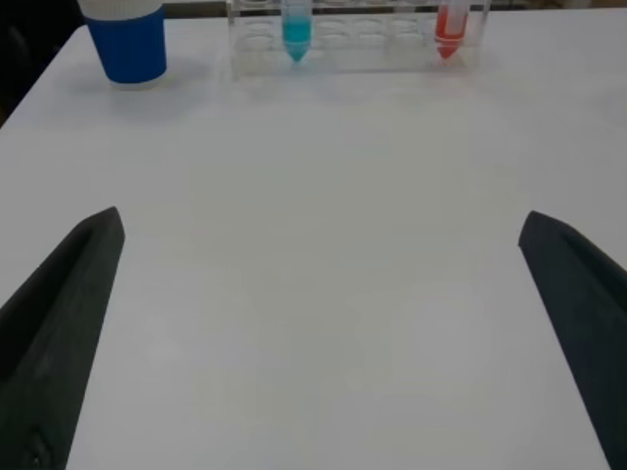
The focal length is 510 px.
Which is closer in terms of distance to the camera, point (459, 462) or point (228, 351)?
point (459, 462)

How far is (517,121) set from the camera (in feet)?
1.453

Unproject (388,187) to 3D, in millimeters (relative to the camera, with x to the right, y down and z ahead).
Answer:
(53, -34, 369)

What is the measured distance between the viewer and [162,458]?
0.220 metres

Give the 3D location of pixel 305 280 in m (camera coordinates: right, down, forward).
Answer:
(-0.005, 0.027, 0.301)

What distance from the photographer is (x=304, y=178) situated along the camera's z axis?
0.376 m

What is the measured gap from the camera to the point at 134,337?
0.267 metres

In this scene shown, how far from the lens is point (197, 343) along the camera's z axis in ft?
0.872

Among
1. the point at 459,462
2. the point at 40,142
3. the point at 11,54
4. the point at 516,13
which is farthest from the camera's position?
the point at 11,54

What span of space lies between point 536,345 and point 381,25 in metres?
0.372

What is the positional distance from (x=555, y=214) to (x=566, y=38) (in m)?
0.323

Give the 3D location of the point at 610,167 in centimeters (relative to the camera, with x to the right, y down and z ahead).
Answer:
(22.2, -5.0, 39.4)

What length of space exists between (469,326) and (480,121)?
224 mm

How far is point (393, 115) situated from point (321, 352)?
255 millimetres

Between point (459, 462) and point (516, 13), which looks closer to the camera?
point (459, 462)

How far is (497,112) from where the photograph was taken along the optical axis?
0.454 meters

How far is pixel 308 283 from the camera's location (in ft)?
0.984

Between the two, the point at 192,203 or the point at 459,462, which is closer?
the point at 459,462

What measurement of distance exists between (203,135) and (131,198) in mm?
92

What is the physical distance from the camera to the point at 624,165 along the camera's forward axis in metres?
0.396

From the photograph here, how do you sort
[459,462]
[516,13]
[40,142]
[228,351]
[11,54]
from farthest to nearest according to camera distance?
[11,54] > [516,13] > [40,142] > [228,351] > [459,462]

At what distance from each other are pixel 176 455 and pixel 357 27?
1.483 feet

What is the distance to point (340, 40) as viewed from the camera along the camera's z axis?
510 millimetres
